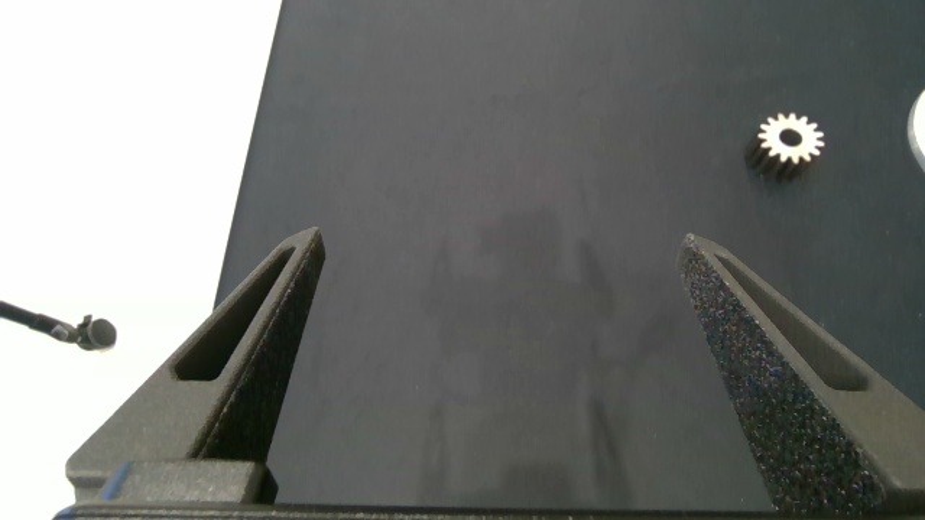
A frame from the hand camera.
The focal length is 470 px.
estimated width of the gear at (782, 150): 3.7 cm.
